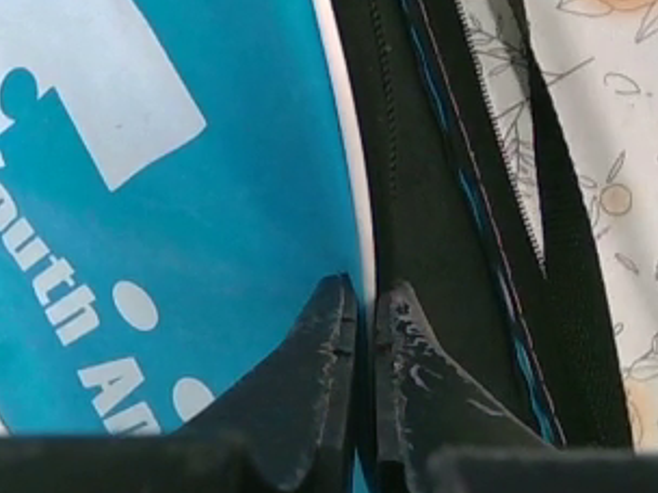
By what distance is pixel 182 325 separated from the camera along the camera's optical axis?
17.2 cm

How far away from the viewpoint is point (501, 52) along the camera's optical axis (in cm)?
23.9

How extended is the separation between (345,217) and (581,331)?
0.114 m

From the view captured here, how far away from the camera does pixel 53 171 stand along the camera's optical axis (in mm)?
184

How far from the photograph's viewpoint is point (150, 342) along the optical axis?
0.577ft

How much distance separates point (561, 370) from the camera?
9.25 inches

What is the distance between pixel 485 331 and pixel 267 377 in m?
0.145

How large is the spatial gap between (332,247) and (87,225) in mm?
59

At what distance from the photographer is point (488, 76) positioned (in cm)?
24.0

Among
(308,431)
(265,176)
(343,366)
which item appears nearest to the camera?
(308,431)

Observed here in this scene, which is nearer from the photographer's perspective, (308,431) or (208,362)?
(308,431)

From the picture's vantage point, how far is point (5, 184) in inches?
7.51

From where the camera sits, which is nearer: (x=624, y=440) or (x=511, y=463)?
(x=511, y=463)

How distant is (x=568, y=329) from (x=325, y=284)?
0.115 m

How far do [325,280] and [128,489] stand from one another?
0.370 feet

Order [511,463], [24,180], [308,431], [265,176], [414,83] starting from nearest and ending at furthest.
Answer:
[511,463] → [308,431] → [265,176] → [24,180] → [414,83]

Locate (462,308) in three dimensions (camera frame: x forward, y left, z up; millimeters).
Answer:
(235, -37, -17)

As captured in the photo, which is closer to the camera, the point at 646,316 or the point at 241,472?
the point at 241,472

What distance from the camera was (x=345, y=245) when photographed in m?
0.149

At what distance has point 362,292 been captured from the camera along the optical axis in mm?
136

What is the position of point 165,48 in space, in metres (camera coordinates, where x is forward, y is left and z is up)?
(0.167, 0.032, 0.039)

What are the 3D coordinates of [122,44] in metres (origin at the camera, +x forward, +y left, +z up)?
(0.172, 0.042, 0.041)

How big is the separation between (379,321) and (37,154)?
0.325 feet
